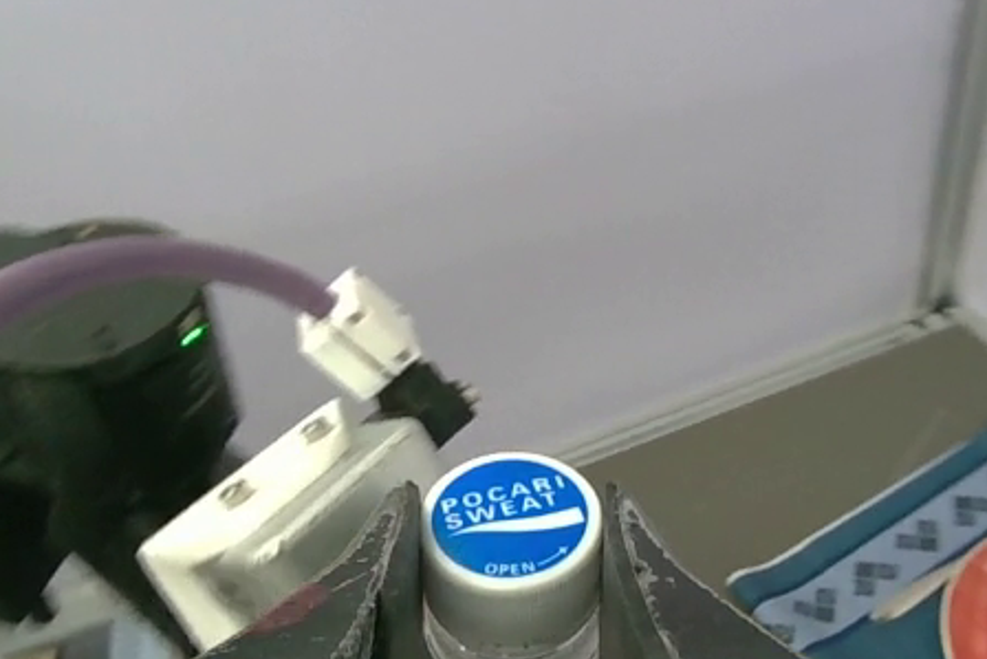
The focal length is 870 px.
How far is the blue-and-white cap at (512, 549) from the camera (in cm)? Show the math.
True size ≈ 2.9 cm
Opposite edges: (512, 452), (512, 644)
Size in the image = 644 − 452 = 192 px
Depth = focal length × true size / size in the image = 870 × 2.9 / 192 = 13.1 cm
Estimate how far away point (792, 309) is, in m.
0.86
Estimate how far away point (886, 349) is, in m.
0.84
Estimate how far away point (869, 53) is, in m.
0.71
